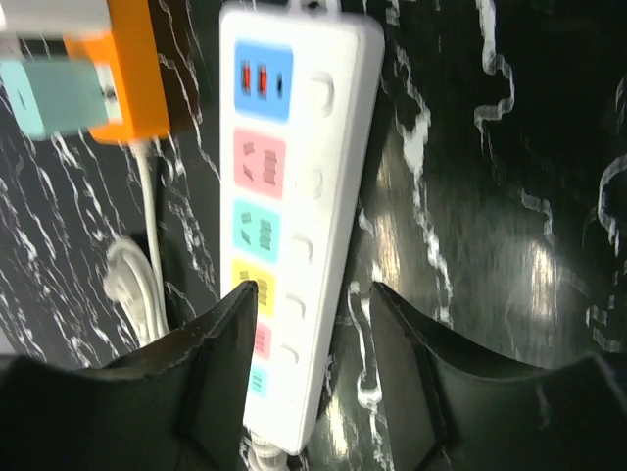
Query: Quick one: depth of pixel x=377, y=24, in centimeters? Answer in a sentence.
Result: Relative to the camera, pixel x=377, y=24 sits at a depth of 18.0 cm.
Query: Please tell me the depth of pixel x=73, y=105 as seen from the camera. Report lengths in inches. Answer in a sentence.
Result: The camera sees pixel x=73, y=105 at a depth of 9.1 in.
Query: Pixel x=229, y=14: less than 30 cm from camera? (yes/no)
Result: yes
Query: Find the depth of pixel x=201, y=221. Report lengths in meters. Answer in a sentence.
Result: Pixel x=201, y=221 has a depth from the camera of 0.293 m.
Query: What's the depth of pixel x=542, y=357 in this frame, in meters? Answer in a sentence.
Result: Looking through the camera, pixel x=542, y=357 is about 0.204 m away.
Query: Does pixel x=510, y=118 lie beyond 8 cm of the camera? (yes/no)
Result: yes
